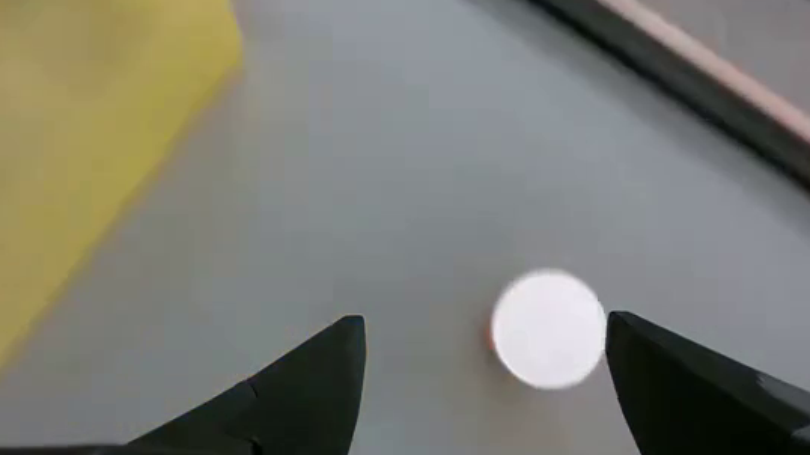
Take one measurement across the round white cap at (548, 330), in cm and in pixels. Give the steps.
Actual span: about 4.6 cm
Edge pixels: (548, 270), (548, 387)
Span in the image = 387 - 270 = 117 px
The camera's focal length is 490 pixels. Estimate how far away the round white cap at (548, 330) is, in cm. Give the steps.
Distance from the camera = focal length * actual span / span in the image = 490 * 4.6 / 117 = 19.3 cm
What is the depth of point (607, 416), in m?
0.249
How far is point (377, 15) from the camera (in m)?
0.286
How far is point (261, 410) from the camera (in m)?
0.066
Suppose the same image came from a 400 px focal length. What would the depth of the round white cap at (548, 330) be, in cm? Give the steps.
Distance from the camera = focal length * actual span / span in the image = 400 * 4.6 / 117 = 15.7 cm
